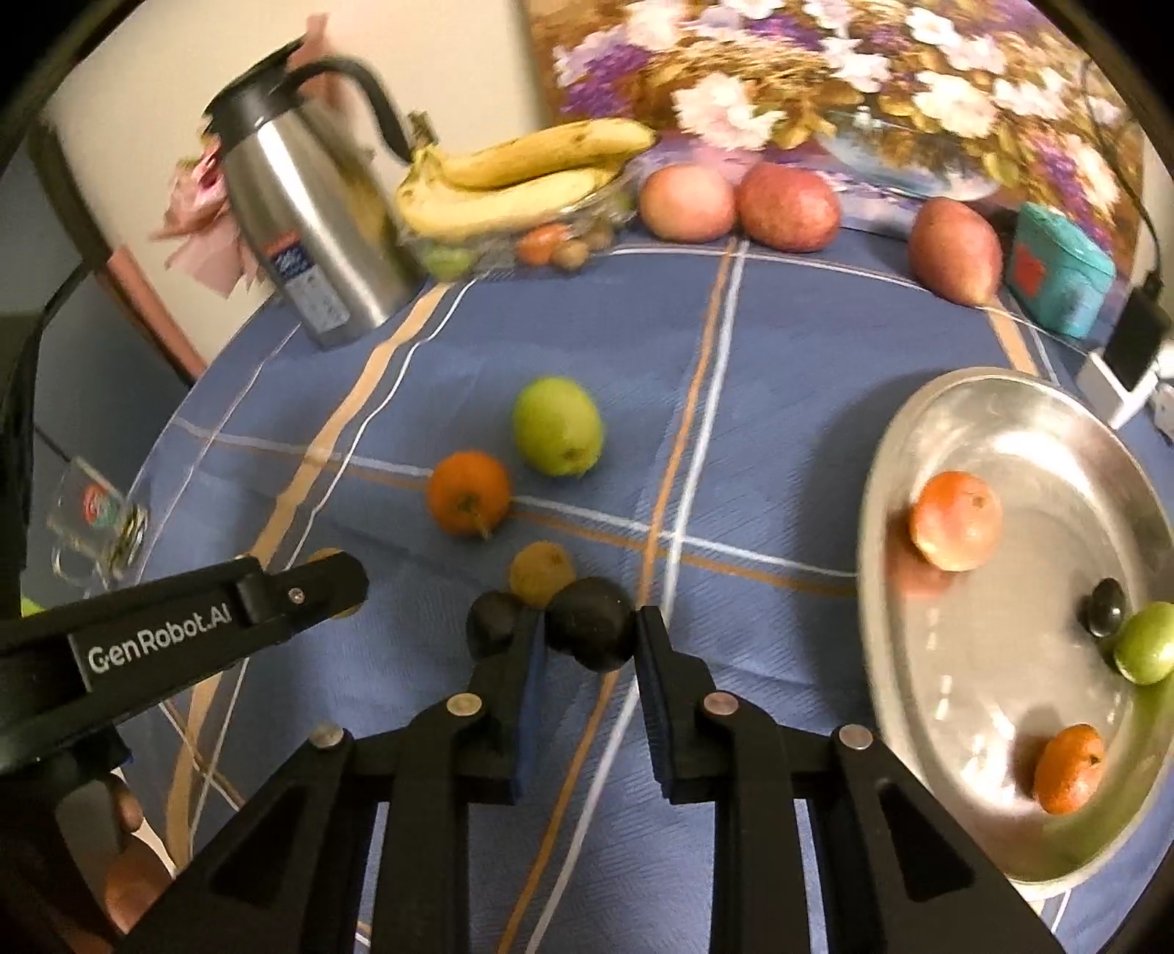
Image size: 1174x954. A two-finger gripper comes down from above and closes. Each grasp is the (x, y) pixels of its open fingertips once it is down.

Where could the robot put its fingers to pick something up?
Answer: [[495, 439], [643, 437]]

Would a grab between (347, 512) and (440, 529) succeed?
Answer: No

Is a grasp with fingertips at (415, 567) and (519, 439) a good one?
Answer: No

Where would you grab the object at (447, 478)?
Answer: [[478, 590], [495, 437]]

